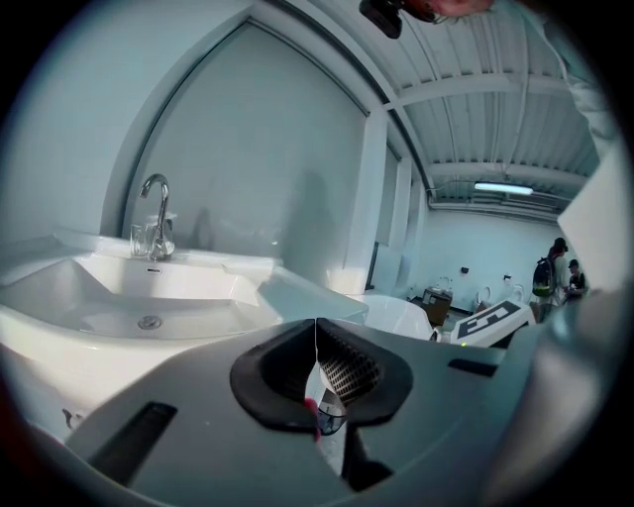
Q1. What depth would a depth sensor at the camera report for the spot at <299, 114>?
A1. 79.0 cm, roughly.

Q2. What depth would a depth sensor at the camera report for the spot at <431, 193>?
A2. 276.2 cm, roughly.

Q3. What depth would a depth sensor at the camera report for the spot at <229, 284>?
A3. 45.9 cm, roughly.

Q4. What depth would a depth sensor at the camera report for the spot at <189, 158>?
A4. 48.1 cm, roughly.

